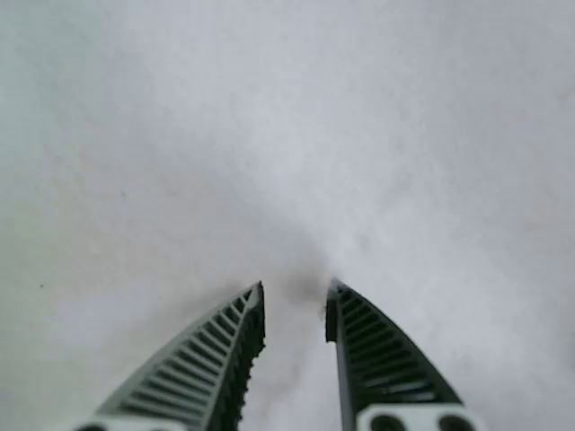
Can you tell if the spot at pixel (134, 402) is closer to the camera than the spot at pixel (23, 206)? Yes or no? Yes
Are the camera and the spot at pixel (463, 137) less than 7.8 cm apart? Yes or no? No
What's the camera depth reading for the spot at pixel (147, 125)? About 13.7 cm
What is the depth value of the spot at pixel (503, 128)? About 14.0 cm
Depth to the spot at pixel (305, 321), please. About 14.5 cm
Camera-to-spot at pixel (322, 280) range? About 14.4 cm
